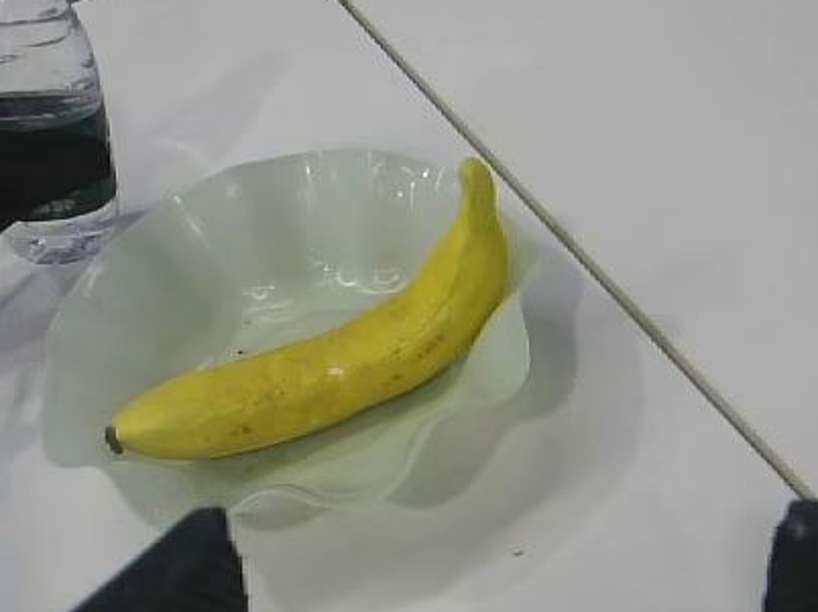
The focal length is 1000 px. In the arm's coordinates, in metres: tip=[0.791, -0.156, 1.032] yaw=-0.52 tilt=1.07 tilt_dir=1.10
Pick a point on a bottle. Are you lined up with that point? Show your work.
Bottle: at (31, 78)
Going straight down, the gripper lands: below the image
Error right in the image ~ -0.227 m
Error up in the image ~ 0.323 m
Image right, in the arm's axes = (cos(yaw), sin(yaw)) = (cos(-0.52), sin(-0.52)) = (0.868, -0.497)
Image up, in the arm's axes = (-sin(yaw), cos(yaw)) = (0.497, 0.868)
Move = error right * image right + error up * image up = -0.227 * (0.868, -0.497) + 0.323 * (0.497, 0.868) = (-0.037, 0.393) m
Goal = tip + move = (0.791, -0.156) + (-0.037, 0.393) = (0.754, 0.237) m
Distance to move = sqrt((-0.037)**2 + 0.393**2) = 0.395 m
Lined up (within 0.02 m)? 0.395 >= 0.02, so no
